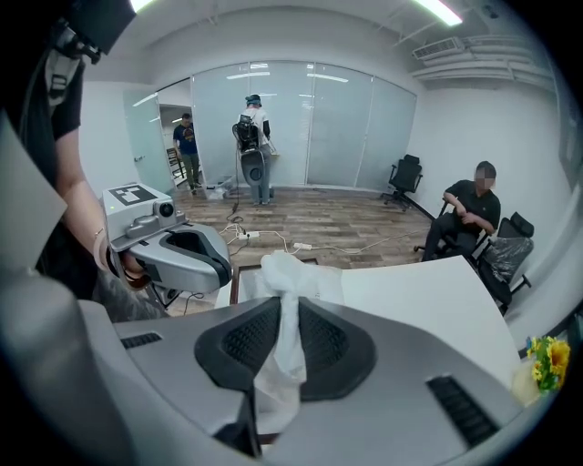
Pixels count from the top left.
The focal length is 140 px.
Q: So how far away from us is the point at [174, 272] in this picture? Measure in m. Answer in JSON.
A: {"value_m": 0.083}
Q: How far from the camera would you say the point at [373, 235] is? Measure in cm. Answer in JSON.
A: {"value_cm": 168.7}
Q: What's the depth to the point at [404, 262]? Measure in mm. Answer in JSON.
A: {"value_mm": 1302}
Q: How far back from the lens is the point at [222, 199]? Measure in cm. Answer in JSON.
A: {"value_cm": 235.4}
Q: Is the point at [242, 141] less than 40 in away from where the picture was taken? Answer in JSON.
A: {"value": false}
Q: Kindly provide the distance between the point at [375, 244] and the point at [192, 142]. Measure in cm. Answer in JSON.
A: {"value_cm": 364.1}
